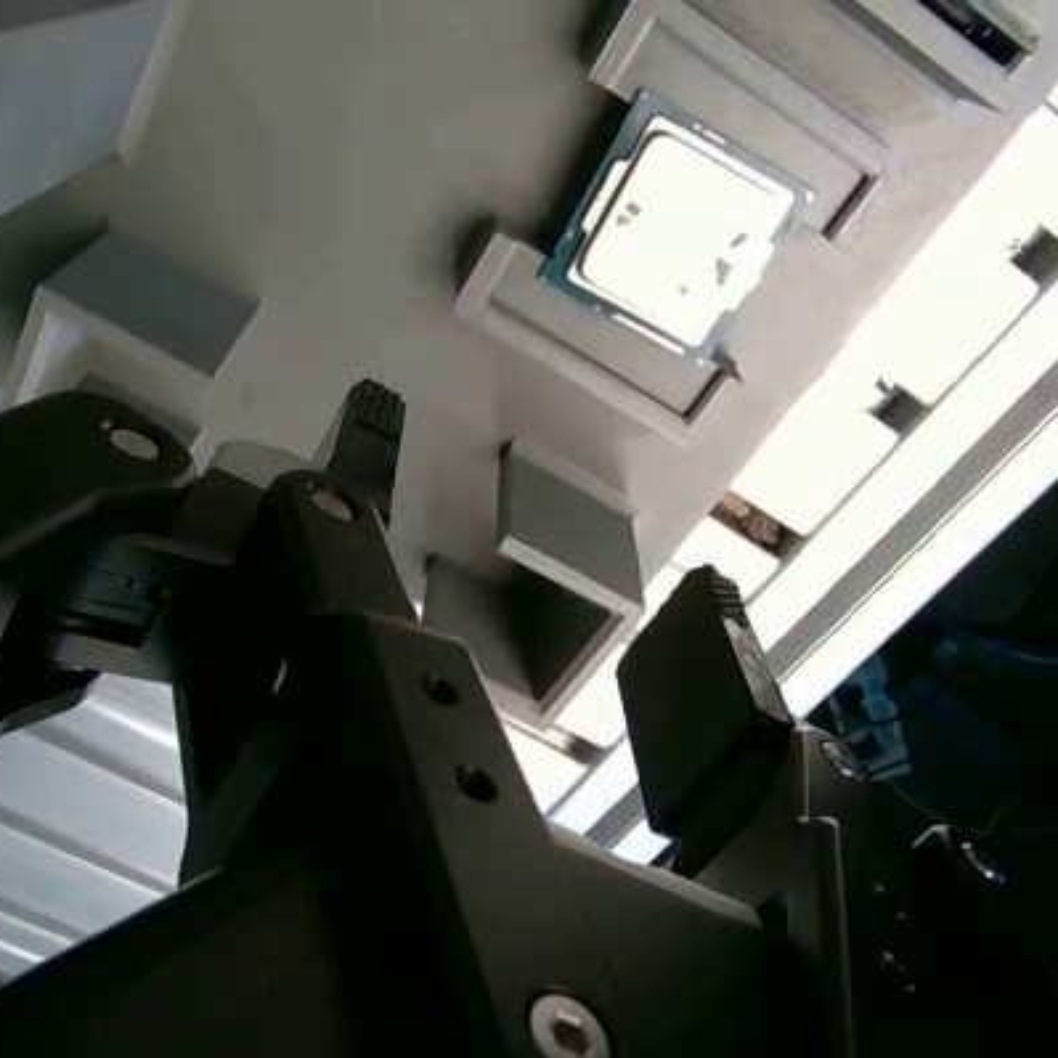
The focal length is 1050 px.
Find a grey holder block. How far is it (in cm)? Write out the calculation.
Position in the image: (502, 298)
Endpoints: (473, 268), (709, 411)
Size in pixels = sqrt((709 - 473)^2 + (411 - 268)^2) = 276 px
Physical size ≈ 5.5 cm
Depth = focal length * physical size / size in pixels = 1050 * 5.5 / 276 = 20.9 cm
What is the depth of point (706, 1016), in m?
0.080
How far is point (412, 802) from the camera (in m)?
0.078
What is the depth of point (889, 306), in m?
0.219
